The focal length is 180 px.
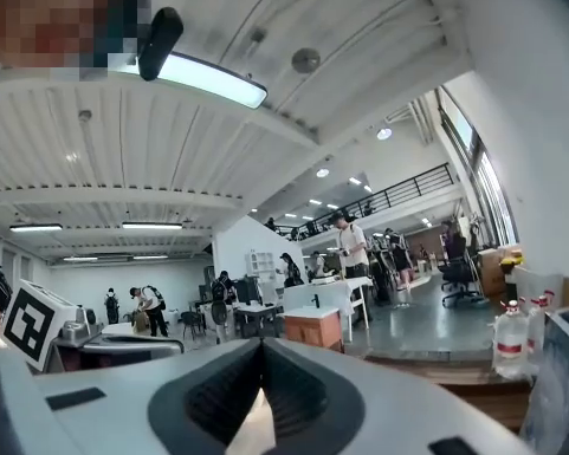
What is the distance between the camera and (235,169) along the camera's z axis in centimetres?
265.3

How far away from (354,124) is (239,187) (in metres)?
2.11

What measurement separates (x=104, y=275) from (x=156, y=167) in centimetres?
466.9

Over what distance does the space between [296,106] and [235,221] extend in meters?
2.83

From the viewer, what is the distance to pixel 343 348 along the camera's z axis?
5.994ft

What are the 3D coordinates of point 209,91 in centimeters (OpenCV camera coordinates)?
(-51.4, -102.4, 111.1)

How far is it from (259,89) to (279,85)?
464mm

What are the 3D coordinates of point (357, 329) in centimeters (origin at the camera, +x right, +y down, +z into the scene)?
(111.1, 145.0, 229.7)

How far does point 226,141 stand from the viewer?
2069 millimetres

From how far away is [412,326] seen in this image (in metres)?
1.89

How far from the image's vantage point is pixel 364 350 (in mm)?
1673

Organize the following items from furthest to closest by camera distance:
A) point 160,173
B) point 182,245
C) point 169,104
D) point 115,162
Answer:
1. point 182,245
2. point 160,173
3. point 115,162
4. point 169,104

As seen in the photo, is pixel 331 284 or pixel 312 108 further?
pixel 331 284

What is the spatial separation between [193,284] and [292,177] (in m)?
4.81

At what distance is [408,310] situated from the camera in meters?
2.56

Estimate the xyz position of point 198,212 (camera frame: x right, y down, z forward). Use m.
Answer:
(-1.916, -0.380, 3.733)

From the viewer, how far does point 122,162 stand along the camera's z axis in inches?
68.58

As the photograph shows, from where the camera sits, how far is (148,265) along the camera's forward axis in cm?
462.5

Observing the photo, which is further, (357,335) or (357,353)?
(357,335)

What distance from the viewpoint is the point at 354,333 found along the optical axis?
2158 mm

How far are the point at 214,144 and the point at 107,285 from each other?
5.55 metres

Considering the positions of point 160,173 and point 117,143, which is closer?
point 117,143

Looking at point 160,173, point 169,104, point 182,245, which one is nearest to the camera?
point 169,104
